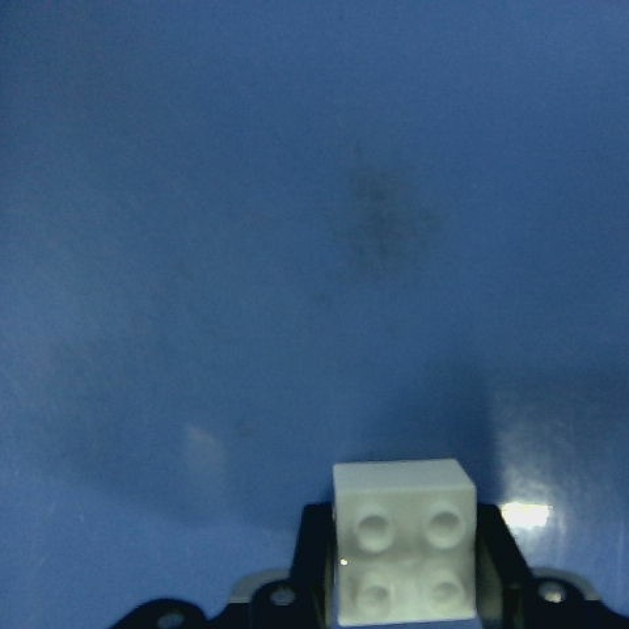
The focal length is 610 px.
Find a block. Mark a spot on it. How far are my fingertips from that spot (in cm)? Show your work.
Where the fingertips would meet: pixel (406, 534), depth ≈ 16.0 cm
Block: pixel (404, 511), depth ≈ 13.7 cm
Ahead = object depth - fingertip depth = 13.7 - 16.0 = -2.3 cm
Right of the fingertips ≈ -0.2 cm
Down from the fingertips ≈ -1.4 cm
Distance = √(ahead² + right² + down²) = √((-2.3)² + (-0.2)² + (-1.4)²) = 2.7 cm
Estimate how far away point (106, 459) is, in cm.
14.7
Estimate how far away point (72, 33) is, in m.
0.139
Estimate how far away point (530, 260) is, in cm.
15.1
